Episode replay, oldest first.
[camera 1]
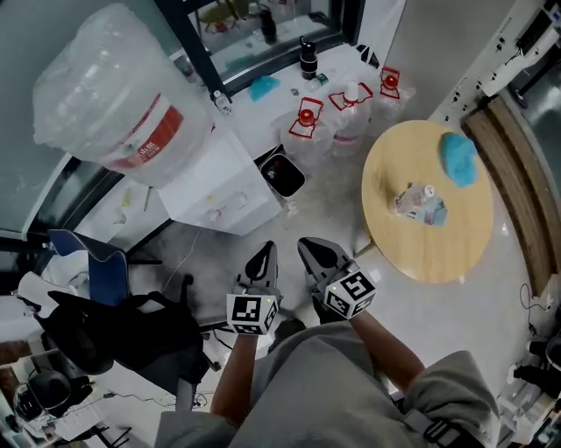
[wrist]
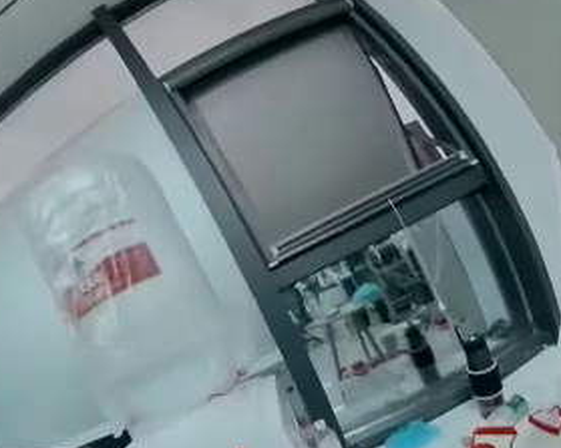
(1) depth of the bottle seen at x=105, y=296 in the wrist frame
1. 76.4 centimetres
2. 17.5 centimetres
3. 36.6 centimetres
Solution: 3
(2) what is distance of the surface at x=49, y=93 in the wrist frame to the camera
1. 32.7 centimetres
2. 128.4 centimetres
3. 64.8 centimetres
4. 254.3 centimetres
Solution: 2
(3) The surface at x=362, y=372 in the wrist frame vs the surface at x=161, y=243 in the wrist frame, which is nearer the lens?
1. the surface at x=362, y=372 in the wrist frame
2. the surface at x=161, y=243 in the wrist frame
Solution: 2
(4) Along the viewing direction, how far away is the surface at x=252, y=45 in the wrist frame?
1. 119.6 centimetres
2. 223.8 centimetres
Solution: 1
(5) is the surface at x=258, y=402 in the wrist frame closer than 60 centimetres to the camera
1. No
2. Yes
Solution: 2
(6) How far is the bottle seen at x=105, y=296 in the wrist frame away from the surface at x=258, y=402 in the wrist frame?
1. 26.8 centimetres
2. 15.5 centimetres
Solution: 1
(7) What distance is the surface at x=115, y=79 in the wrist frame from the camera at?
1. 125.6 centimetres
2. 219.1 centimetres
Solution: 1
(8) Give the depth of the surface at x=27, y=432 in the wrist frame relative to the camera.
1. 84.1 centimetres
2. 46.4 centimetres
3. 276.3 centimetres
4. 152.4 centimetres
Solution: 1
